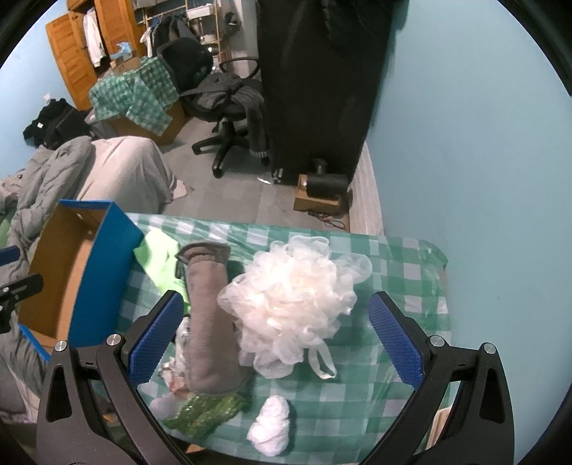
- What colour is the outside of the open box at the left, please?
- Blue
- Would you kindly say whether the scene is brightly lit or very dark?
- Fairly brightly lit
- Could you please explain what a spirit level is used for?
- A spirit level is used to check whether a surface is perfectly horizontal or vertical.
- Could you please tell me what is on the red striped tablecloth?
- The tablecloth is actually green and white checked, and it holds a white ruffled item, a grey-brown item and other small things.
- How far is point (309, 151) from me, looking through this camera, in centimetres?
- 107.0 cm
